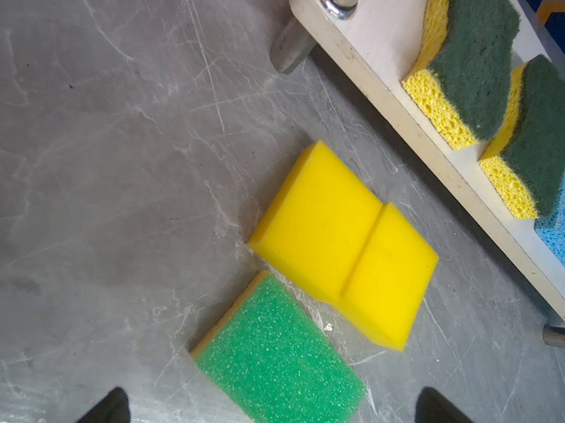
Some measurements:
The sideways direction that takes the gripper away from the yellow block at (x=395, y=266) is left.
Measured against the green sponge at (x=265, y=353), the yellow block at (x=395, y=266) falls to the right in the image.
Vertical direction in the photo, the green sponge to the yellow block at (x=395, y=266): up.
